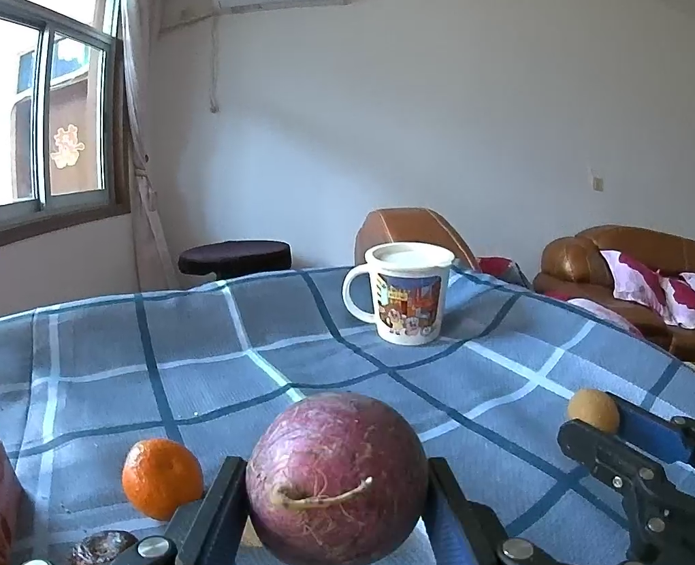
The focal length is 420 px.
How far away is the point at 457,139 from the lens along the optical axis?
8.032 ft

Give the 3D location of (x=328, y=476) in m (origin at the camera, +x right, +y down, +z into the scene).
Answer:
(-0.004, 0.041, 0.083)

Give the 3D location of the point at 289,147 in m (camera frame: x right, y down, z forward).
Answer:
(-0.344, -0.843, 2.482)

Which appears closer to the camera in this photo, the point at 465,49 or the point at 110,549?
the point at 110,549

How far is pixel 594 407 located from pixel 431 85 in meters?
2.59

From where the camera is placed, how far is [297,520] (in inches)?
3.14

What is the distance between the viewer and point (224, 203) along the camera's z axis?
256.1 centimetres

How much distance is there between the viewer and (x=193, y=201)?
8.370 ft

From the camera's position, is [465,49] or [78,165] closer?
[78,165]

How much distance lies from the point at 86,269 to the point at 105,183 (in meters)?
0.58

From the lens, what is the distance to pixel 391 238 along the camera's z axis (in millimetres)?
1441

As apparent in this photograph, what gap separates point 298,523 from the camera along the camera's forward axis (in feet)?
0.26

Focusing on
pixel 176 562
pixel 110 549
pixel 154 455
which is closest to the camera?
pixel 176 562

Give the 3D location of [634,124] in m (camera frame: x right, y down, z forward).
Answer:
(2.043, -1.242, 2.350)

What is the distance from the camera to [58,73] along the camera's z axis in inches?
61.13

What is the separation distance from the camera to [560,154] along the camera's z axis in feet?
7.99

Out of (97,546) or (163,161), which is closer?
(97,546)

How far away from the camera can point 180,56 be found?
231.4 centimetres

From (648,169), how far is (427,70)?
1.74 meters

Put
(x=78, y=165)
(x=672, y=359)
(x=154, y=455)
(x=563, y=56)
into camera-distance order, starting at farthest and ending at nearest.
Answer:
1. (x=563, y=56)
2. (x=78, y=165)
3. (x=672, y=359)
4. (x=154, y=455)

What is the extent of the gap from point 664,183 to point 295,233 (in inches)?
108.05

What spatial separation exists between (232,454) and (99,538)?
0.385ft

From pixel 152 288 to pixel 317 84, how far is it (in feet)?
5.25
